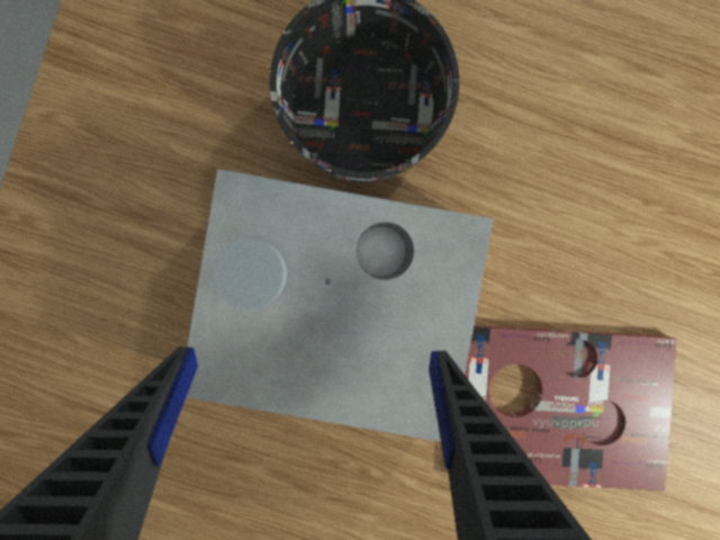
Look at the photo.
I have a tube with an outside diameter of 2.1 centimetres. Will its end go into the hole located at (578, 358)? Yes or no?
Yes

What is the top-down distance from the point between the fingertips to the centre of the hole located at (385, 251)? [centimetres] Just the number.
4.6

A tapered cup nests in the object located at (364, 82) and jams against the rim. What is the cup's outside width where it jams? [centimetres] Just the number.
13.9

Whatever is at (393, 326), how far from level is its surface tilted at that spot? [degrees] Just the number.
0

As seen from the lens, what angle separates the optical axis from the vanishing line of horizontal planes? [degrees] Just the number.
88

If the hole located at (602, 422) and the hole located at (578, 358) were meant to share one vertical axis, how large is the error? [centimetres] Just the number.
6.3

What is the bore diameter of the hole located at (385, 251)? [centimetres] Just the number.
4.5

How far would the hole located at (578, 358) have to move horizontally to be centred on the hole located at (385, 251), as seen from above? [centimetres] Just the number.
20.6

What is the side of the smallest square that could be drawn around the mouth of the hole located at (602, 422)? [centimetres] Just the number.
4.3

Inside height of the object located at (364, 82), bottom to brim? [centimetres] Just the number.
6.2

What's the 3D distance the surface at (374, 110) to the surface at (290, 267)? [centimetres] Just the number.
17.0

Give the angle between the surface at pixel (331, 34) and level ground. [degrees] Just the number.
82

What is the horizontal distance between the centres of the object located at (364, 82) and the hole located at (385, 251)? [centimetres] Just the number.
13.3

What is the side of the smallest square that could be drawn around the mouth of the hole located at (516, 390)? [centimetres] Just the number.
4.9

